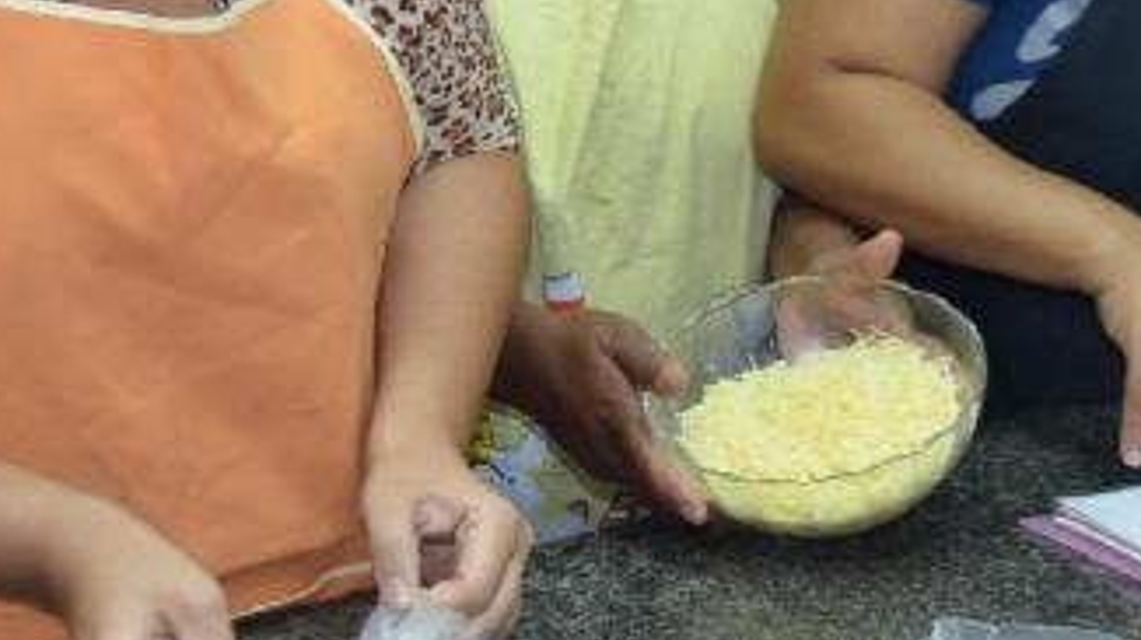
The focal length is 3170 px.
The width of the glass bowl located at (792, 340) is 20 cm.
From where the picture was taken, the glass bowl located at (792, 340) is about 186 cm away.
